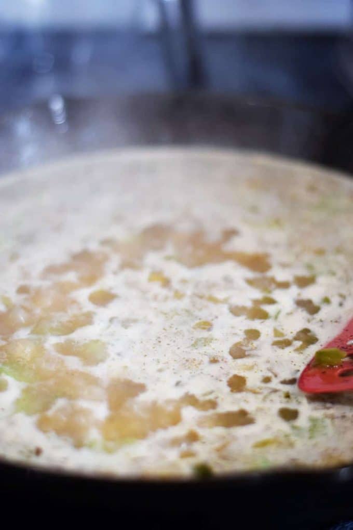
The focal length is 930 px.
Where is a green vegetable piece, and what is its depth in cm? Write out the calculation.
Position in the image: (329, 356)
Endpoints: (315, 359), (346, 354)
Size in the image = √((346 - 315)² + (359 - 354)²) = 31 px
Real size ≈ 1.9 cm
Distance = focal length · real size / size in the image = 930 · 1.9 / 31 = 57.0 cm
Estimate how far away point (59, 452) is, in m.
0.522
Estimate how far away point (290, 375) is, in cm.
57.9
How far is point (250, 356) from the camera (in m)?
0.594
